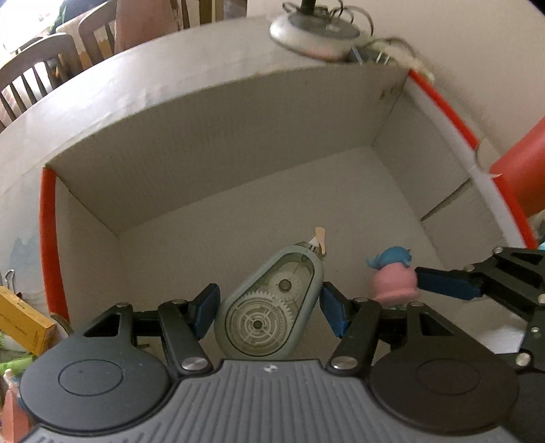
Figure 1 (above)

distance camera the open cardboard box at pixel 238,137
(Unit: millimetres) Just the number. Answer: 170
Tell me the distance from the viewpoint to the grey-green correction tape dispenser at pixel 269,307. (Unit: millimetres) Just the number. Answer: 126
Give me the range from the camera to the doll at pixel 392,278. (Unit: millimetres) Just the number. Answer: 160
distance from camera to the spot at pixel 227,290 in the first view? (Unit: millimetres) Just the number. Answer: 185
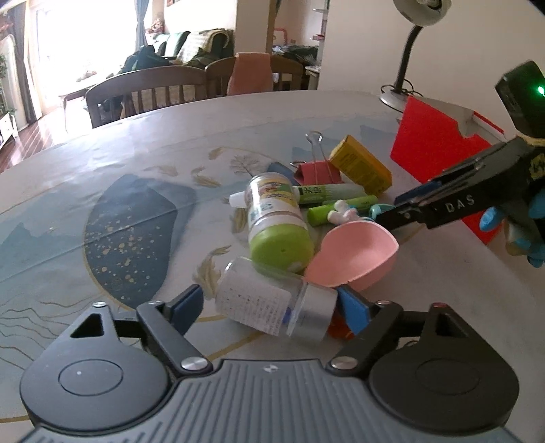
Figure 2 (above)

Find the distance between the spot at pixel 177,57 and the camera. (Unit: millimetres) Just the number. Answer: 1983
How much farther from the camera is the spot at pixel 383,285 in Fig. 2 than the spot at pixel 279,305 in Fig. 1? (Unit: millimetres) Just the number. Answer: 67
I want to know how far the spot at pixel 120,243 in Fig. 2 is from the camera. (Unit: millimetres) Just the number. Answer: 202
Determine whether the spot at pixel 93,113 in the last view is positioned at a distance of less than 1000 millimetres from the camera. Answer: yep
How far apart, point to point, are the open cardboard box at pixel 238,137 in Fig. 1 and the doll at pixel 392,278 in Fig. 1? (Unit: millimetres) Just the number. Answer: 144
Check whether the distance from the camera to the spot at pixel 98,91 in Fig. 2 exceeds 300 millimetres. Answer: yep
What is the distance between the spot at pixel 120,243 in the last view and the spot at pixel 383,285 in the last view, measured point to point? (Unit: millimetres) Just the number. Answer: 231
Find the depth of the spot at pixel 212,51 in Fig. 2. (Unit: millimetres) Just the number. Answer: 1602
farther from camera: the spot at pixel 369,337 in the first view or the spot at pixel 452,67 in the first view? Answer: spot at pixel 452,67 in the first view
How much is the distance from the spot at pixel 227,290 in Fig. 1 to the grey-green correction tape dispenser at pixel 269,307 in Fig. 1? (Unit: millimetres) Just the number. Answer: 67
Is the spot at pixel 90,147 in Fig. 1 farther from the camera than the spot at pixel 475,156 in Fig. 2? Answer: nope
